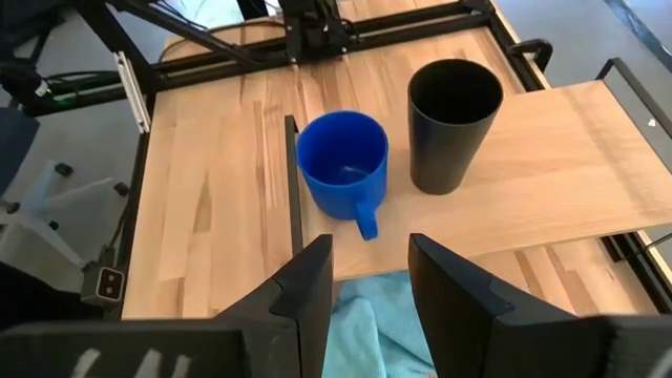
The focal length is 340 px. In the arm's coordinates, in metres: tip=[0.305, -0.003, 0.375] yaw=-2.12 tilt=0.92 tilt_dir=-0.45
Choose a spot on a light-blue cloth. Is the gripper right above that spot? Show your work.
Light-blue cloth: at (361, 314)
Where the gripper would land: (388, 361)
Gap right in the image: about -0.029 m
Gap up in the image: about 0.051 m
Image right, in the arm's axes = (cos(yaw), sin(yaw)) = (cos(-2.12), sin(-2.12)) = (-0.522, -0.853)
Image up, in the arm's axes = (-sin(yaw), cos(yaw)) = (0.853, -0.522)
Move = gap right * image right + gap up * image up = -0.029 * (-0.522, -0.853) + 0.051 * (0.853, -0.522) = (0.059, -0.002) m
New position = tip + move = (0.305, -0.003) + (0.059, -0.002) = (0.364, -0.005) m
Length of the move = sqrt(0.059^2 + (-0.002)^2) = 0.059 m
Lined up (within 0.02 m)? 0.059 >= 0.02, so no
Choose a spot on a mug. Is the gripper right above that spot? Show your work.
Mug: at (341, 163)
Where the gripper would land: (388, 361)
Gap right in the image: about -0.038 m
Gap up in the image: about 0.189 m
Image right, in the arm's axes = (cos(yaw), sin(yaw)) = (cos(-2.12), sin(-2.12)) = (-0.522, -0.853)
Image up, in the arm's axes = (-sin(yaw), cos(yaw)) = (0.853, -0.522)
Move = gap right * image right + gap up * image up = -0.038 * (-0.522, -0.853) + 0.189 * (0.853, -0.522) = (0.181, -0.066) m
New position = tip + move = (0.305, -0.003) + (0.181, -0.066) = (0.486, -0.069) m
Length of the move = sqrt(0.181^2 + (-0.066)^2) = 0.193 m
Lined up (within 0.02 m)? 0.193 >= 0.02, so no
